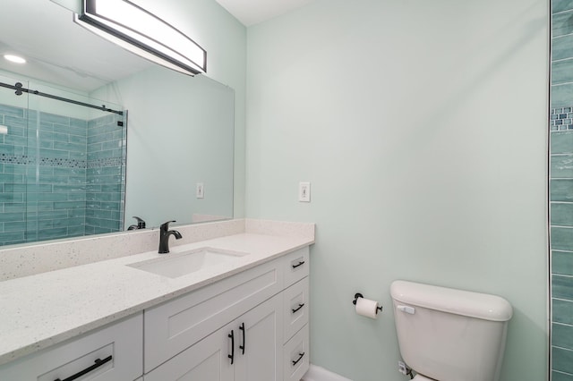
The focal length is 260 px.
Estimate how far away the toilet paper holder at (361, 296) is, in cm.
147.0
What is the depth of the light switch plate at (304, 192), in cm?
167.5
